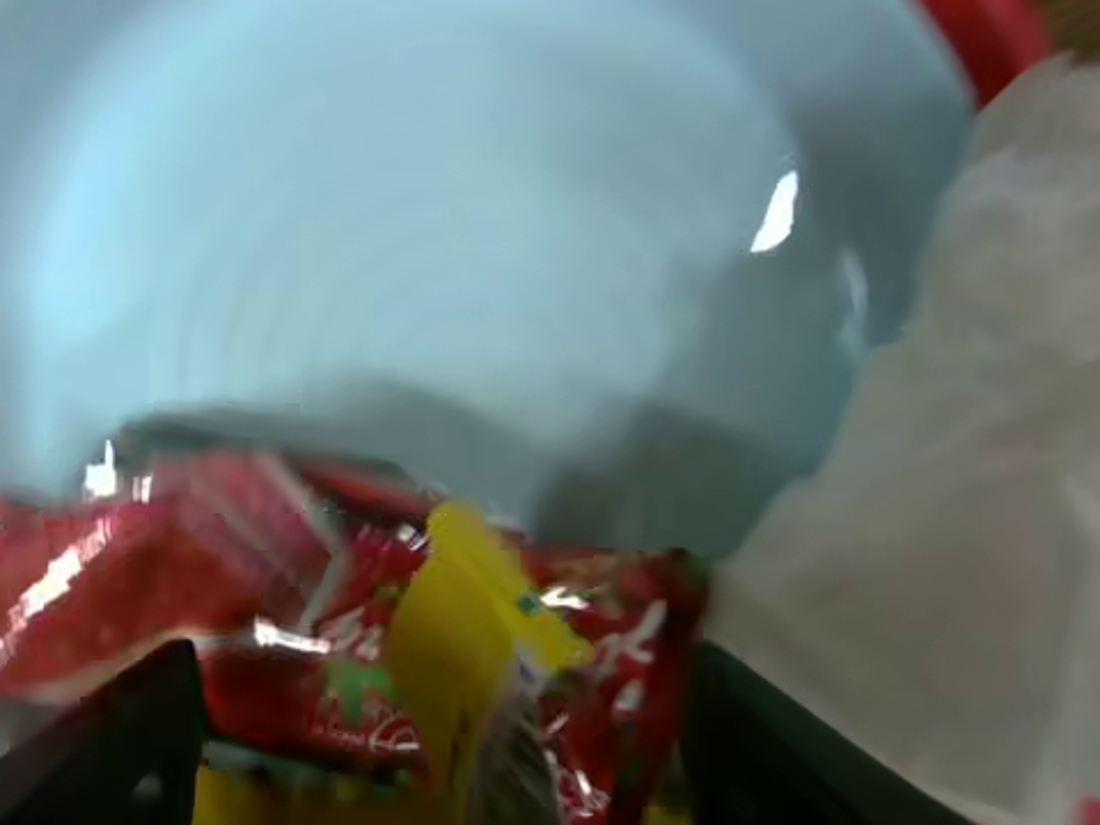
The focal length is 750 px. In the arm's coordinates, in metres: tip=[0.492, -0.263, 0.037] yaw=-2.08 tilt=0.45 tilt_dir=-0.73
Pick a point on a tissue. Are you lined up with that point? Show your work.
Tissue: at (954, 480)
Where the gripper would land: (440, 678)
Offset right in the image ≈ 0.066 m
Offset up in the image ≈ 0.026 m
Image right, in the arm's axes = (cos(yaw), sin(yaw)) = (cos(-2.08), sin(-2.08)) = (-0.487, -0.873)
Image up, in the arm's axes = (-sin(yaw), cos(yaw)) = (0.873, -0.487)
Move = offset right * image right + offset up * image up = 0.066 * (-0.487, -0.873) + 0.026 * (0.873, -0.487) = (-0.009, -0.070) m
New position = tip + move = (0.492, -0.263) + (-0.009, -0.070) = (0.483, -0.333) m
Distance to move = sqrt((-0.009)^2 + (-0.070)^2) = 0.071 m
Lined up (within 0.02 m)? 0.071 >= 0.02, so no
